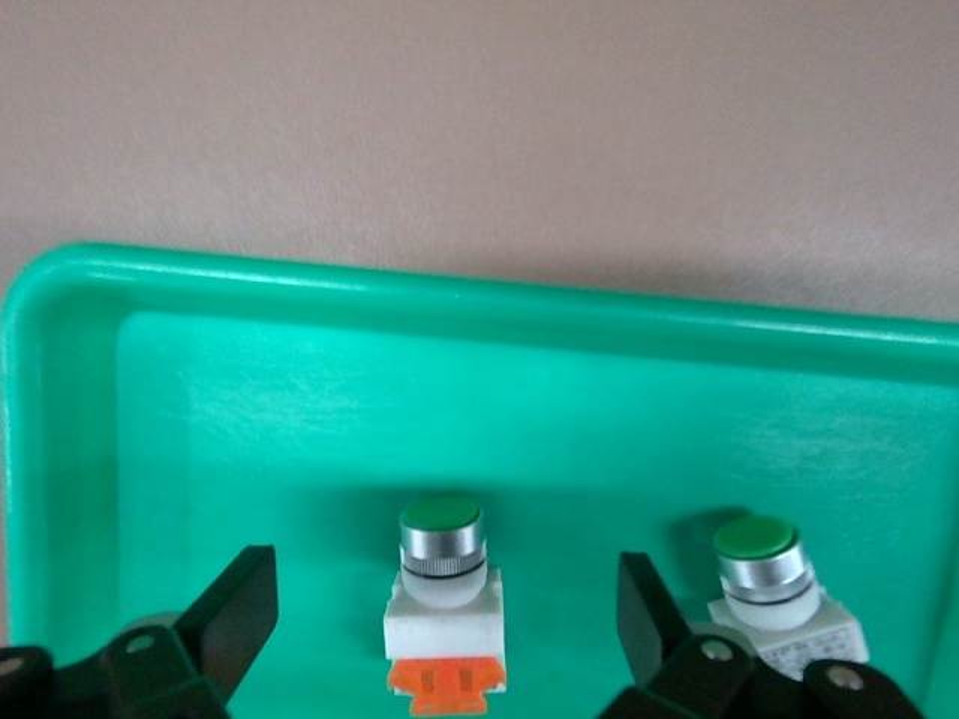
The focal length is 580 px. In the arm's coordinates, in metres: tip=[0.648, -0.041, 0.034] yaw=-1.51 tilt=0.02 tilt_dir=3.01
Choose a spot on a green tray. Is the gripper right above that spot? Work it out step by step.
Green tray: at (207, 405)
Spot straight below the gripper: (450, 567)
Offset right in the image: about -0.082 m
Offset up in the image: about 0.047 m
Image right, in the arm's axes = (cos(yaw), sin(yaw)) = (cos(-1.51), sin(-1.51)) = (0.061, -0.998)
Image up, in the arm's axes = (-sin(yaw), cos(yaw)) = (0.998, 0.061)
Move = offset right * image right + offset up * image up = -0.082 * (0.061, -0.998) + 0.047 * (0.998, 0.061) = (0.042, 0.085) m
Goal = tip + move = (0.648, -0.041) + (0.042, 0.085) = (0.690, 0.044) m
Length of the move = sqrt(0.042^2 + 0.085^2) = 0.095 m
Lined up (within 0.02 m)? 0.095 >= 0.02, so no
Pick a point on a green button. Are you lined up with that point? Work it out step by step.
Green button: at (751, 538)
Spot straight below the gripper: (450, 567)
Offset right in the image: about 0.096 m
Offset up in the image: about 0.002 m
Image right, in the arm's axes = (cos(yaw), sin(yaw)) = (cos(-1.51), sin(-1.51)) = (0.061, -0.998)
Image up, in the arm's axes = (-sin(yaw), cos(yaw)) = (0.998, 0.061)
Move = offset right * image right + offset up * image up = 0.096 * (0.061, -0.998) + 0.002 * (0.998, 0.061) = (0.008, -0.096) m
Goal = tip + move = (0.648, -0.041) + (0.008, -0.096) = (0.656, -0.137) m
Length of the move = sqrt(0.008^2 + (-0.096)^2) = 0.096 m
Lined up (within 0.02 m)? 0.096 >= 0.02, so no
